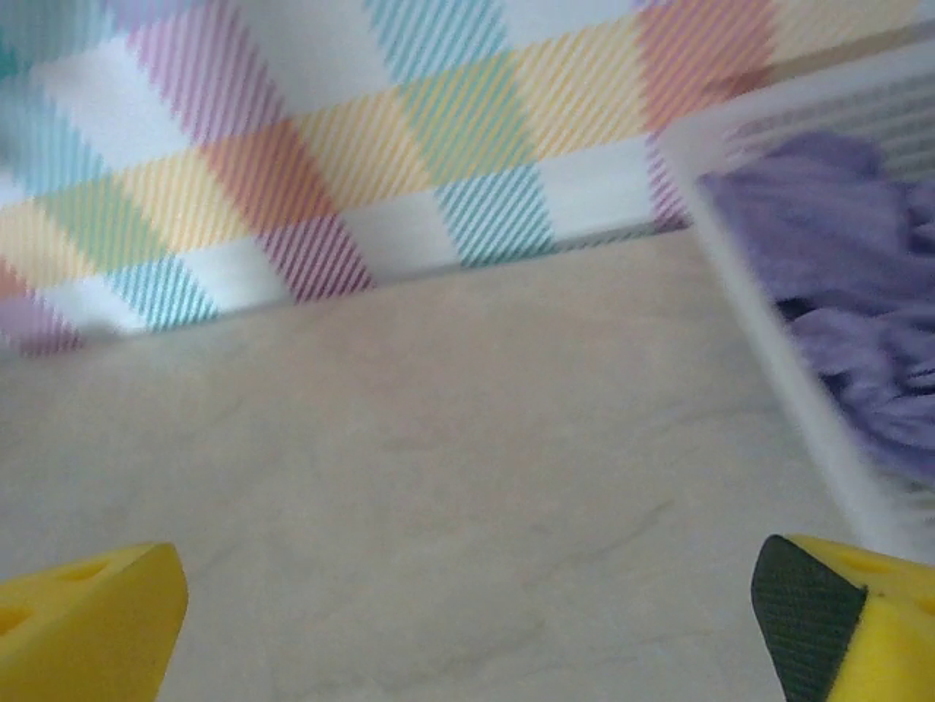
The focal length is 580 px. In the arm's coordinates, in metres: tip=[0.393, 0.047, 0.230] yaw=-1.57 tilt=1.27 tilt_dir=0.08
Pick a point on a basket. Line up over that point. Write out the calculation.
Basket: at (878, 98)
Going straight down, the gripper lands: below the picture
Offset right in the picture: about 0.249 m
Offset up in the picture: about 0.342 m
Picture right, in the arm's axes = (cos(yaw), sin(yaw)) = (cos(-1.57), sin(-1.57)) = (0.001, -1.000)
Picture up, in the arm's axes = (-sin(yaw), cos(yaw)) = (1.000, 0.001)
Move = offset right * picture right + offset up * picture up = 0.249 * (0.001, -1.000) + 0.342 * (1.000, 0.001) = (0.342, -0.249) m
Goal = tip + move = (0.393, 0.047) + (0.342, -0.249) = (0.735, -0.202) m
Distance to move = sqrt(0.342^2 + (-0.249)^2) = 0.423 m
Lined up already (within 0.02 m)? 0.423 >= 0.02, so no
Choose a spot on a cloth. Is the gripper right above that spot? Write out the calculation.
Cloth: at (836, 237)
Going straight down, the gripper lands: below the picture
Offset right in the picture: about 0.177 m
Offset up in the picture: about 0.231 m
Picture right, in the arm's axes = (cos(yaw), sin(yaw)) = (cos(-1.57), sin(-1.57)) = (0.001, -1.000)
Picture up, in the arm's axes = (-sin(yaw), cos(yaw)) = (1.000, 0.001)
Move = offset right * picture right + offset up * picture up = 0.177 * (0.001, -1.000) + 0.231 * (1.000, 0.001) = (0.231, -0.177) m
Goal = tip + move = (0.393, 0.047) + (0.231, -0.177) = (0.624, -0.130) m
Distance to move = sqrt(0.231^2 + (-0.177)^2) = 0.291 m
Lined up (within 0.02 m)? 0.291 >= 0.02, so no
